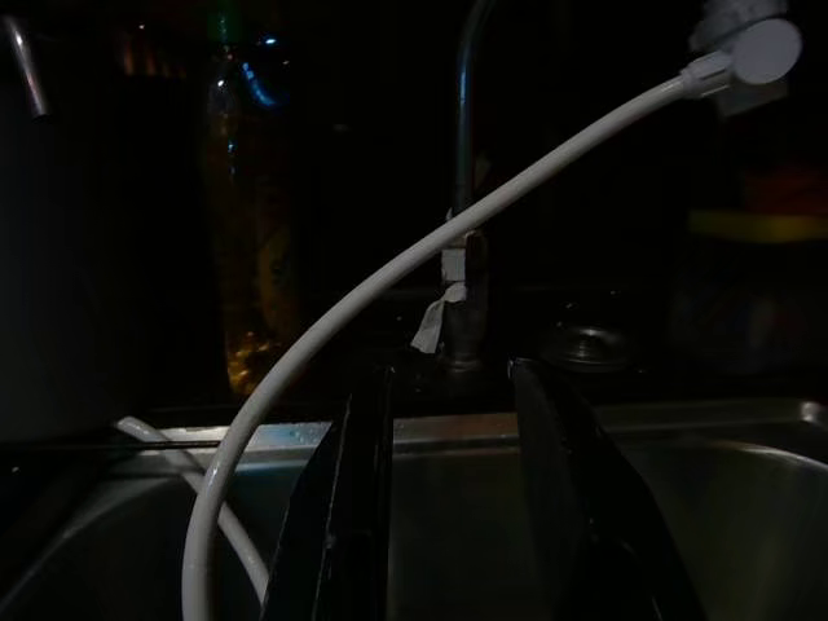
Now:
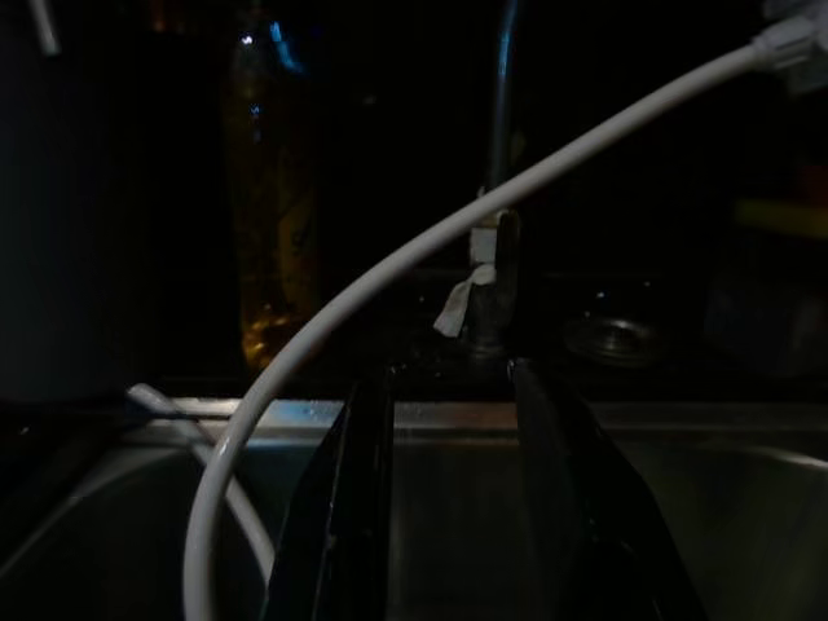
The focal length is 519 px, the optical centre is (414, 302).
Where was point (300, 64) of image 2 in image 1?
[273, 97]
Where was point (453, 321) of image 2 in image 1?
[429, 338]
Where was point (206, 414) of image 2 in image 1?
[194, 442]
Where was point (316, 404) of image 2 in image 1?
[301, 426]
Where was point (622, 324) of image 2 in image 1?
[591, 332]
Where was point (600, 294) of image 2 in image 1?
[569, 305]
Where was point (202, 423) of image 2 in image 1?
[191, 452]
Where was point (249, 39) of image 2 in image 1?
[221, 82]
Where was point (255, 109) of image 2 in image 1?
[230, 145]
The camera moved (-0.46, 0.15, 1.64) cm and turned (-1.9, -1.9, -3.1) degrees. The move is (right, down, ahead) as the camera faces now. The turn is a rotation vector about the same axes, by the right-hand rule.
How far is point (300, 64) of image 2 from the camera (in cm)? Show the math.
Same point in image 1: (273, 97)
Lens distortion: small
Without the rotation = (273, 97) rotated by (1.9, 1.9, 3.1) degrees = (301, 72)
Disparity in y = 72 − 64 = 8 px, too small to triangulate
Depth ≈ 35.6 cm
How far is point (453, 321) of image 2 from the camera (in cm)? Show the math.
Same point in image 1: (429, 338)
Lens distortion: small
Without the rotation = (429, 338) rotated by (1.9, 1.9, 3.1) degrees = (445, 322)
Disparity in x = 445 − 453 = -8 px, too small to triangulate
Depth ≈ 37.5 cm
